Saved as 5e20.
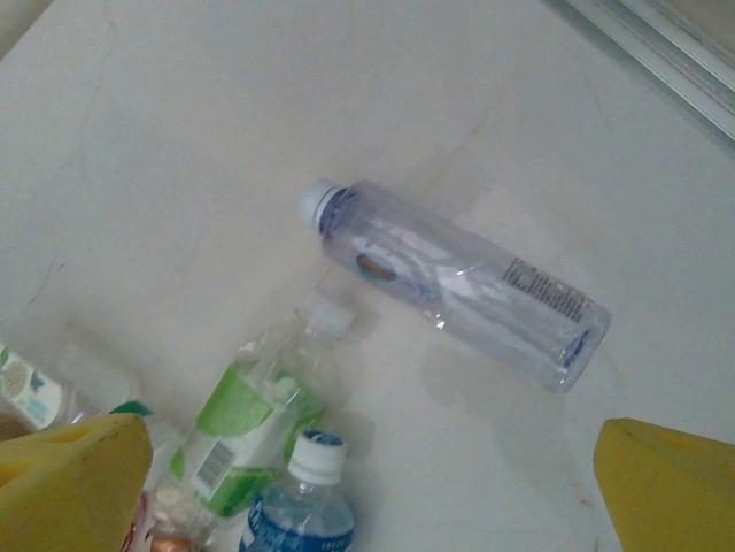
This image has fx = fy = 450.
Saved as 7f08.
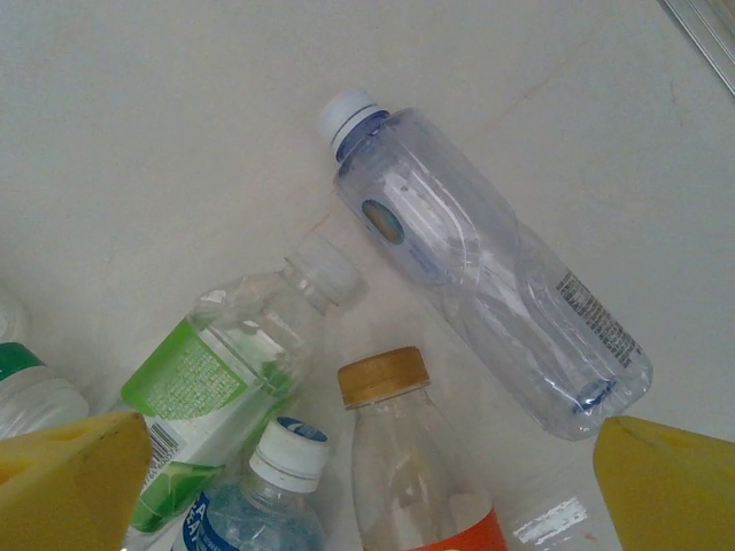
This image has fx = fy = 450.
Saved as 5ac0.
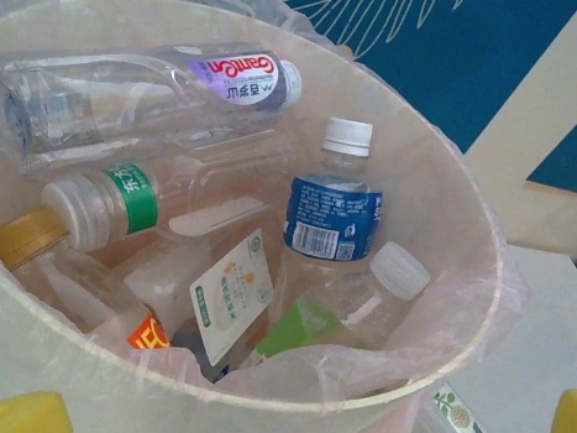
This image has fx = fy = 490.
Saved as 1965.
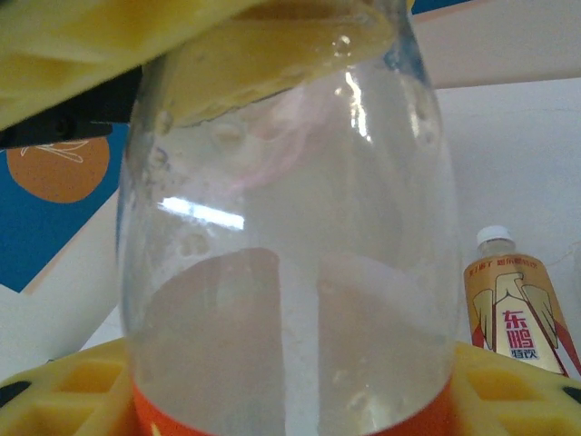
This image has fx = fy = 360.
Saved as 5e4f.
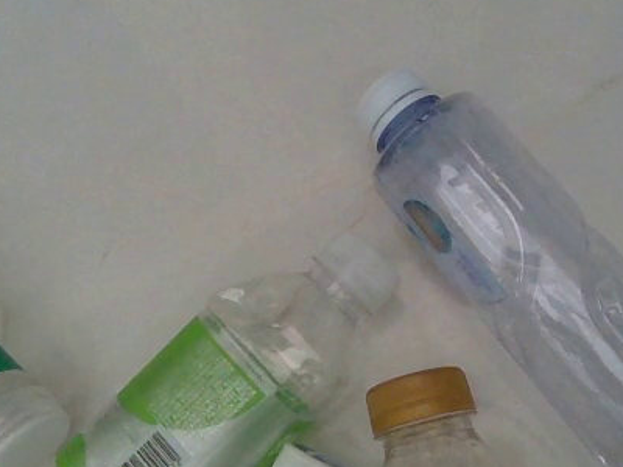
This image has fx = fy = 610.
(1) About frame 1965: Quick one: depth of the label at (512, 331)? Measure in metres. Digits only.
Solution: 0.257
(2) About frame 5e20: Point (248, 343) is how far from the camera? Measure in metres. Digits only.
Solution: 0.270
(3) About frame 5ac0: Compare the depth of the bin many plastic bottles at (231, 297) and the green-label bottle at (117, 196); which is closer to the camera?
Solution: green-label bottle
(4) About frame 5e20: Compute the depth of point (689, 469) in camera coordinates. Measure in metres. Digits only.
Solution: 0.069
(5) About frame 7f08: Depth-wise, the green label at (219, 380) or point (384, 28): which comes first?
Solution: green label at (219, 380)
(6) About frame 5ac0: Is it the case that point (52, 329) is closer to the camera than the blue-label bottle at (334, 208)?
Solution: yes
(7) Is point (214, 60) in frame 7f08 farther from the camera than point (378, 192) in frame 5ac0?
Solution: no
